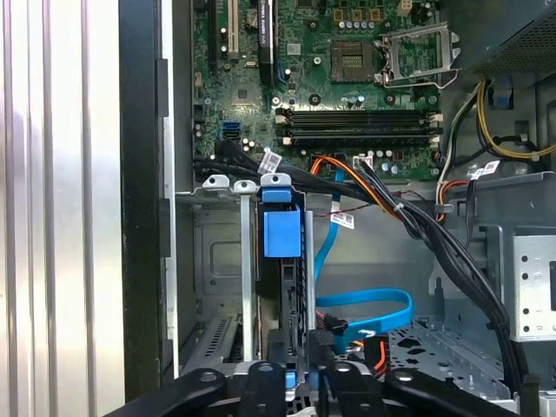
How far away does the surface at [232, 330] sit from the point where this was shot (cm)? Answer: 29.8
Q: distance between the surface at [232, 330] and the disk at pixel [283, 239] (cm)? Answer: 13.9
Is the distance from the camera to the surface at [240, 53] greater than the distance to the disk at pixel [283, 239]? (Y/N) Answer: Y
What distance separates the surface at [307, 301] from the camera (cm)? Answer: 20.5
